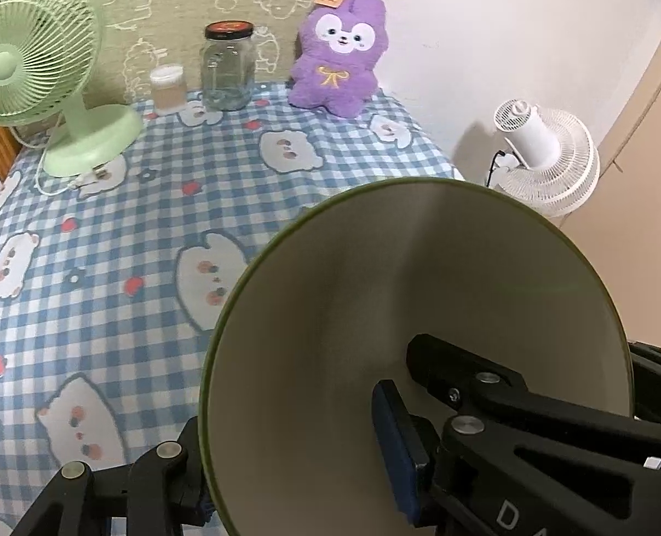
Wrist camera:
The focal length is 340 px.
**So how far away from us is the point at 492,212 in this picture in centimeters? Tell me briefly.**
Somewhere near 9.7 centimetres.

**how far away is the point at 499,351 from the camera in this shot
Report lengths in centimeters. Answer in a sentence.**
Its depth is about 11.5 centimetres.

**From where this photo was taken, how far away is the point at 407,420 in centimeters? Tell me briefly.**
Roughly 8.8 centimetres from the viewpoint.

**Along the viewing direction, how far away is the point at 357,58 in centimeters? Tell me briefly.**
44.1 centimetres or so.

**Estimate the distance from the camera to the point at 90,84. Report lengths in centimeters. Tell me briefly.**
Approximately 40.0 centimetres.

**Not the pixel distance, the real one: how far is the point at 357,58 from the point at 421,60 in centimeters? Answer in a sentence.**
My estimate is 22.2 centimetres.

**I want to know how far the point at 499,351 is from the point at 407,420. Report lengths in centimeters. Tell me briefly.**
Roughly 5.2 centimetres.

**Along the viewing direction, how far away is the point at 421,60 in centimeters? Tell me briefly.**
Somewhere near 57.5 centimetres.

